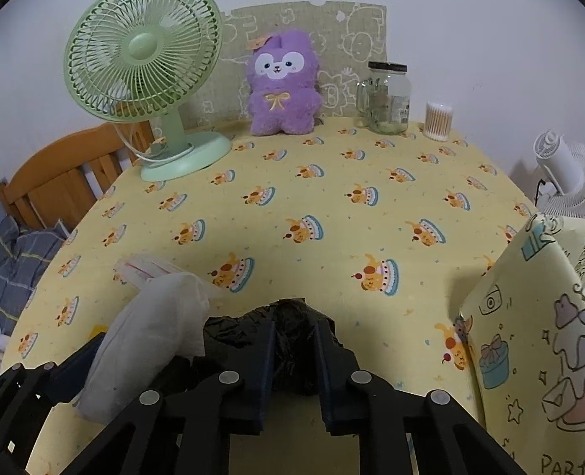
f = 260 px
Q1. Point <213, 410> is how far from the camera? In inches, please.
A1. Estimated at 2.3 inches.

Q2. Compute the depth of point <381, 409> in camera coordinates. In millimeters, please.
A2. Roughly 57 millimeters from the viewpoint.

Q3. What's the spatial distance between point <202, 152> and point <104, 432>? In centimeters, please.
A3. roughly 41.1 centimeters

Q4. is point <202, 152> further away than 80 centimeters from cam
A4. No.

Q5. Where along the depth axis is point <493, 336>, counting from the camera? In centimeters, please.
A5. Its depth is about 10.4 centimeters.

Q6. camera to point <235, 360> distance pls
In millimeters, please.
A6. I'd estimate 85 millimeters.

